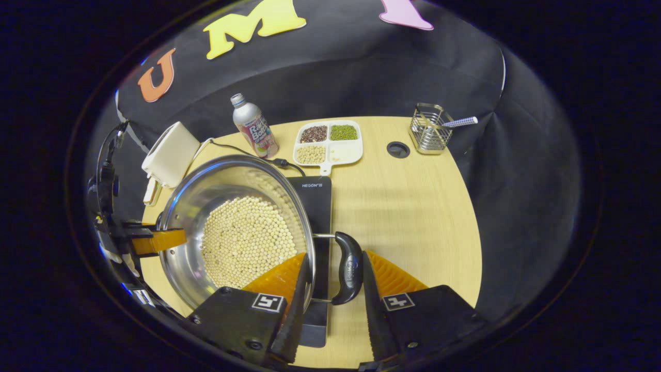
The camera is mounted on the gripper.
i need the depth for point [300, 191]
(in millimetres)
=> In camera coordinates, point [300, 191] has a depth of 273 mm.
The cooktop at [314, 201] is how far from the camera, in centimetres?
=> Measured from the camera, the cooktop at [314, 201] is 26.0 cm away.
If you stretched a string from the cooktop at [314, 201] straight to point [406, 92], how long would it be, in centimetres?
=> The direct distance between the cooktop at [314, 201] and point [406, 92] works out to 47.5 cm.
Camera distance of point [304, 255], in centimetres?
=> Relative to the camera, point [304, 255] sits at a depth of 14.1 cm.
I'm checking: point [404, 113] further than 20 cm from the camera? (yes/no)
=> Yes
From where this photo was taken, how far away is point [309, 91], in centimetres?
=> The range from the camera to point [309, 91] is 42.8 cm.
